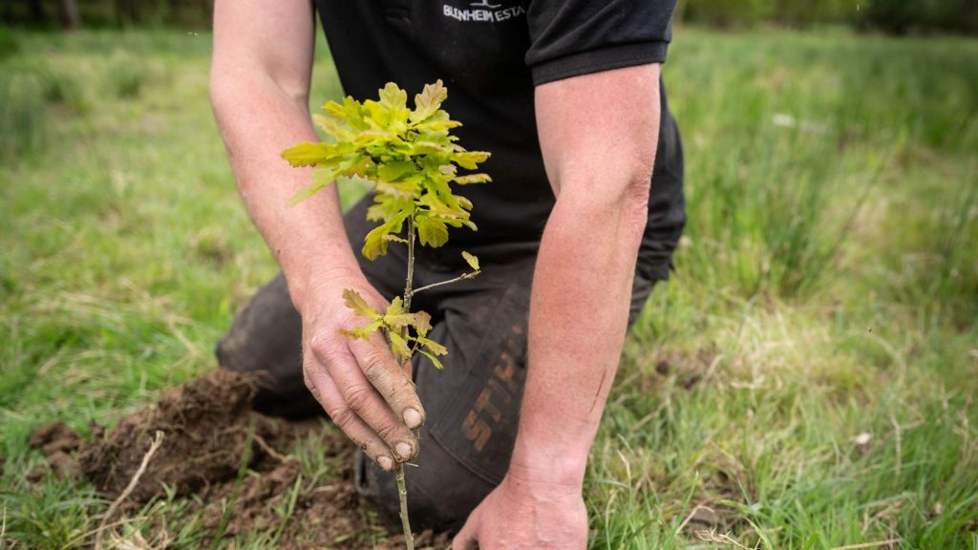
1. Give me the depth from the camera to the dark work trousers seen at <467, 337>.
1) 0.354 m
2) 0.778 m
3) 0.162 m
2) 0.778 m
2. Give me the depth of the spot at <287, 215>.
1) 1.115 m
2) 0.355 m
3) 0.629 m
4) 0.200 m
3) 0.629 m
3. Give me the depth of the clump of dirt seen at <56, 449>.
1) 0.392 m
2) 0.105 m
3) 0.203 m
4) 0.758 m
4) 0.758 m
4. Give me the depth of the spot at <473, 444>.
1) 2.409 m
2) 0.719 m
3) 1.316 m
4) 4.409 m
2) 0.719 m
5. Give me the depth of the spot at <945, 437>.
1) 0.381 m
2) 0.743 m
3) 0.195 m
2) 0.743 m
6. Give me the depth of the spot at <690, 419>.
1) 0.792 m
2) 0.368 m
1) 0.792 m
